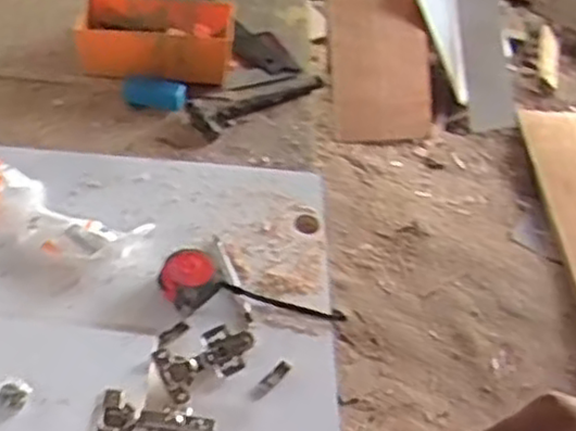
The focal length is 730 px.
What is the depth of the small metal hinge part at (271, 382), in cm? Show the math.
Endpoints: (251, 398), (289, 362)
True size ≈ 5.5 cm
Apparent size = √((289 - 251)² + (398 - 362)²) = 52 px
Distance from the camera = focal length × true size / apparent size = 730 × 5.5 / 52 = 77.2 cm
